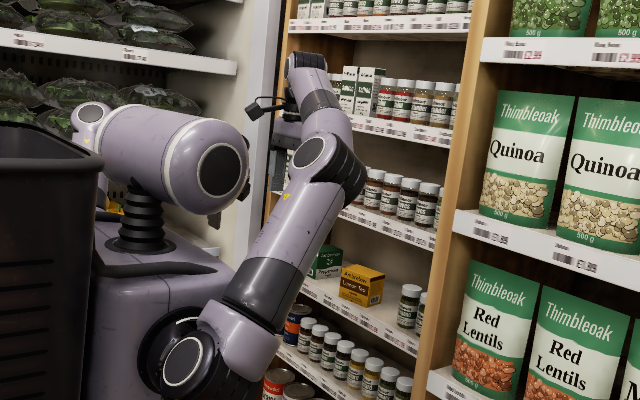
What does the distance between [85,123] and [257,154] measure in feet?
1.776

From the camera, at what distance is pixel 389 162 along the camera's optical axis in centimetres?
161.1

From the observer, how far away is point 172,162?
2.473 feet

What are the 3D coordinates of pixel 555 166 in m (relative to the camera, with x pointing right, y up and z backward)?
(0.330, 0.047, -0.828)

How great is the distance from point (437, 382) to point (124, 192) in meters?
1.459

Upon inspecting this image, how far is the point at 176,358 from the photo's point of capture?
2.166 ft

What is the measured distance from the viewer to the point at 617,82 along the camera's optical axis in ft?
3.701

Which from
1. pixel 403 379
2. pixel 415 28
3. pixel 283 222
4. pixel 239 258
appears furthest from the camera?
pixel 239 258

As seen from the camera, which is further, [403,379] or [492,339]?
[403,379]

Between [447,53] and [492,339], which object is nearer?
[492,339]

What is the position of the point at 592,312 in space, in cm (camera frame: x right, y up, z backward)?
(36.7, -15.2, -79.5)

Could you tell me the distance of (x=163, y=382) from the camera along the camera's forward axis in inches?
25.92

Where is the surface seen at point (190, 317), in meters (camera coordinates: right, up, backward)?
(-0.159, -0.144, -0.725)

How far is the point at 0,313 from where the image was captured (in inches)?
23.86

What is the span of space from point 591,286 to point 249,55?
1049mm

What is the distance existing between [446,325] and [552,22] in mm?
489

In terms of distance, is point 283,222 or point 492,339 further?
point 492,339

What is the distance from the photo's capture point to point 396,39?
155.1cm

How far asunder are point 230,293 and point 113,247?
24.1cm

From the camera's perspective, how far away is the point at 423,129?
120.0cm

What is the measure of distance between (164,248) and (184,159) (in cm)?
16.7

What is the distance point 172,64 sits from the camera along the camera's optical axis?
1573 millimetres

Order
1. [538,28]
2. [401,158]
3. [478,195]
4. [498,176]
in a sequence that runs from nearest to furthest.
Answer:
[538,28]
[498,176]
[478,195]
[401,158]
